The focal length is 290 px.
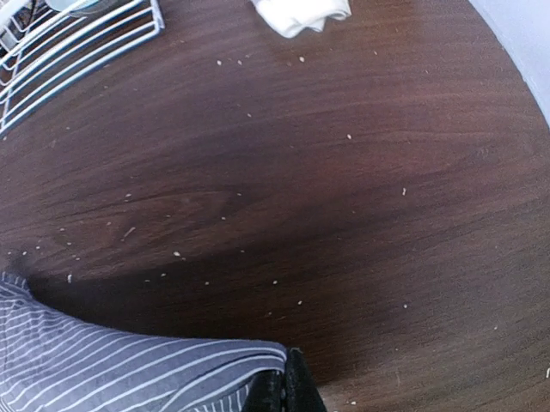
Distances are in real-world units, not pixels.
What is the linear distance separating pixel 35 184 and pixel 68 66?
13.1cm

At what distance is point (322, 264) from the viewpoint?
0.158 metres

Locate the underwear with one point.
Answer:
(112, 369)

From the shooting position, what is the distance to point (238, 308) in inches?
6.18

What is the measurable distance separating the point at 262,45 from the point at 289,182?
0.114 metres

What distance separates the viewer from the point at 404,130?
17.1 centimetres

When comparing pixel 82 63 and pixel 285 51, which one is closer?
pixel 285 51

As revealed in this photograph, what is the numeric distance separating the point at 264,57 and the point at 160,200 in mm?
126

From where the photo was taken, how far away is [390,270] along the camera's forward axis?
6.00 inches

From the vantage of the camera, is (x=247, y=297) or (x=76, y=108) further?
(x=76, y=108)

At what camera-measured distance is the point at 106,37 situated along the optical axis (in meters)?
0.229

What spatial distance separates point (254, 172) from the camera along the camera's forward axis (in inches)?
6.90

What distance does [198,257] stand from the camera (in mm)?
167

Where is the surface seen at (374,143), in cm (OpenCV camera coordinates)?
(5.9, -3.7, 17.1)

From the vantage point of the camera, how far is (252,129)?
0.600ft

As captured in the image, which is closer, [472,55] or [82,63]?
[472,55]

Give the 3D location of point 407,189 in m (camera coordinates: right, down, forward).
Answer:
(0.077, -0.009, 0.162)

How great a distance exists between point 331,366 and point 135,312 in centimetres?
12.4
